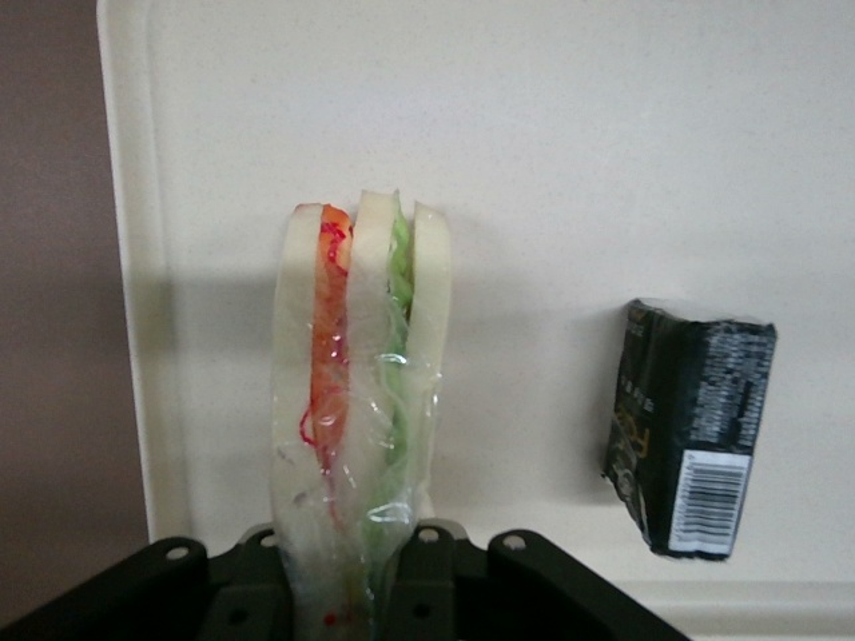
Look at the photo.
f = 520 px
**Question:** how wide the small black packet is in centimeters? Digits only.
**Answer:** 4.8

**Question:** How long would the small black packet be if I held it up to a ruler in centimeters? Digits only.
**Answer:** 7.2

